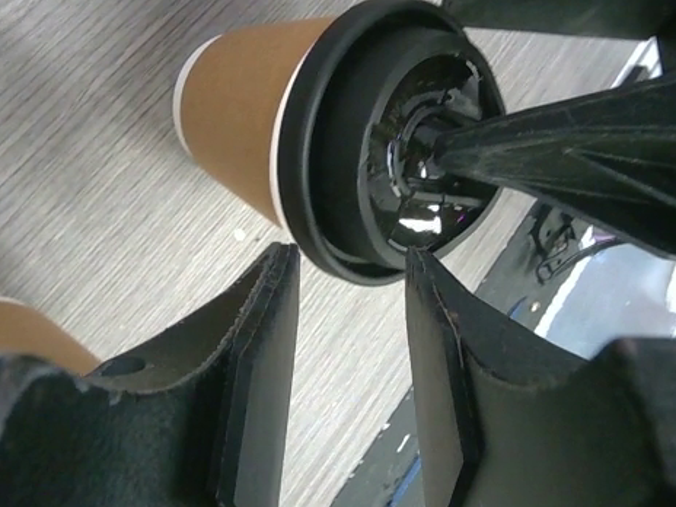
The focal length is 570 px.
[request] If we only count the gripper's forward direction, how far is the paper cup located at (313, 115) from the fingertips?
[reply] Roughly 25 millimeters ahead of the tips.
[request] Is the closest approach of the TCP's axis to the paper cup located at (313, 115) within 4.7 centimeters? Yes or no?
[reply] Yes
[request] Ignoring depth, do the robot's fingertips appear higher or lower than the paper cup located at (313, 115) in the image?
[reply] In the image, the robot's fingertips appear lower than the paper cup located at (313, 115).
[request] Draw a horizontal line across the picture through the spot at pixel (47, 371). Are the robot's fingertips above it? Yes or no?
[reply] Yes.
